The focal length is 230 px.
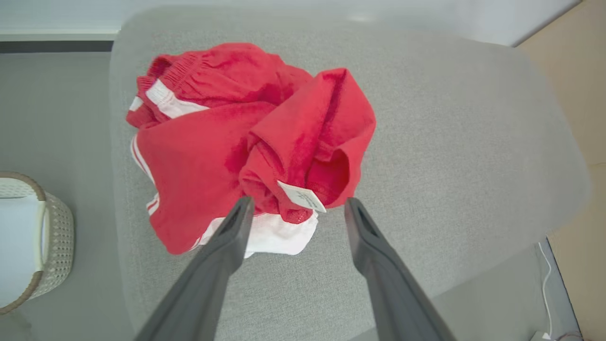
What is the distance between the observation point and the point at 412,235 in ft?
0.97

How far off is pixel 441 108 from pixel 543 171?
8.93 inches

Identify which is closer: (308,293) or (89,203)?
(308,293)

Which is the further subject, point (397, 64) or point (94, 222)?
point (94, 222)

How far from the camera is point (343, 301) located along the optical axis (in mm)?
266

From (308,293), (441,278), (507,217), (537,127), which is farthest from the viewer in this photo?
(537,127)

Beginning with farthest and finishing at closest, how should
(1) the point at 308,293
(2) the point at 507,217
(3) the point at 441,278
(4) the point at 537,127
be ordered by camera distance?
(4) the point at 537,127 > (2) the point at 507,217 > (3) the point at 441,278 > (1) the point at 308,293

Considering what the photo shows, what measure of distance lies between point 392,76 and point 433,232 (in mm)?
251

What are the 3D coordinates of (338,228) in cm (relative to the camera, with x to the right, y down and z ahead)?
(4.3, 4.9, 28.0)

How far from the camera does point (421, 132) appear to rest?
348mm

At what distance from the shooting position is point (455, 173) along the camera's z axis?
0.34 metres

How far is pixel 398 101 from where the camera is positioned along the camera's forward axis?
1.175ft

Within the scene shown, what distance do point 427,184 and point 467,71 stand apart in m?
0.28

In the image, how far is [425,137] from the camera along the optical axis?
1.140 feet

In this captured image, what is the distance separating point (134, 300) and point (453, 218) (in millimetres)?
386

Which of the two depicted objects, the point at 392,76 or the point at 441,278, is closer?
the point at 441,278

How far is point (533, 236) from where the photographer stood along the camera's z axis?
0.35 m

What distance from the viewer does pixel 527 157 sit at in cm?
39.2

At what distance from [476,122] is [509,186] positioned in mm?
119

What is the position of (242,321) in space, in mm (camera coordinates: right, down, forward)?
(-66, 144, 249)

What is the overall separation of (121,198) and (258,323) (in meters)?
0.19

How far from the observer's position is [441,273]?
0.30m

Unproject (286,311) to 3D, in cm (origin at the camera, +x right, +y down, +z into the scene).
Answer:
(-1.8, 13.7, 25.5)
